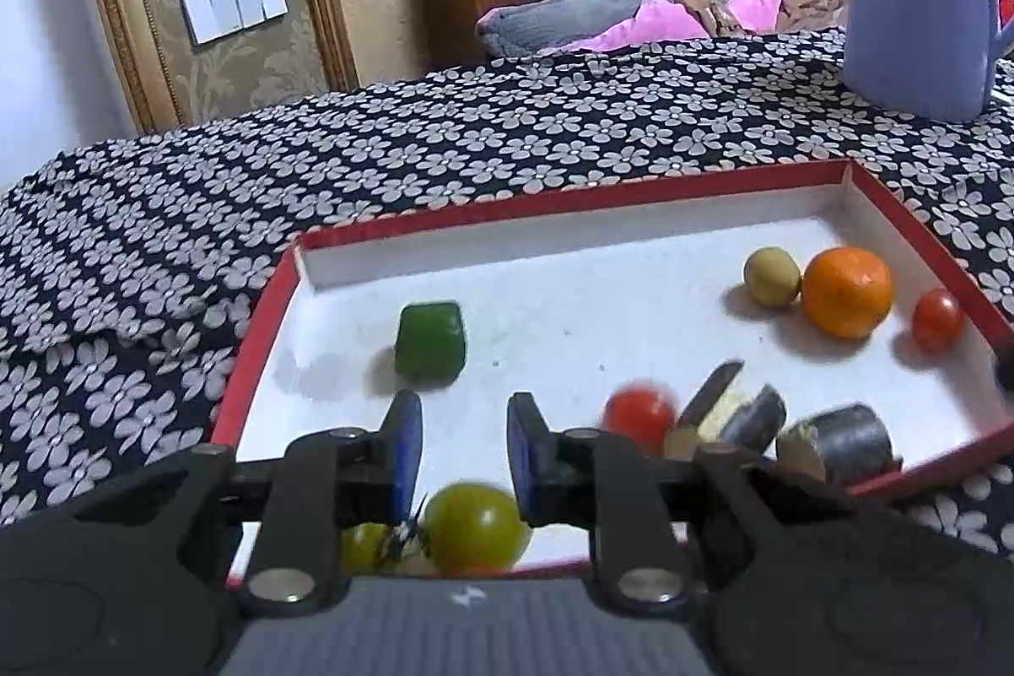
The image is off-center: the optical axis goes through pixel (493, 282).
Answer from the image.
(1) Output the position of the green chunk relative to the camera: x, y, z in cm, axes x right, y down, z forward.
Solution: (-1.5, 3.6, 25.7)
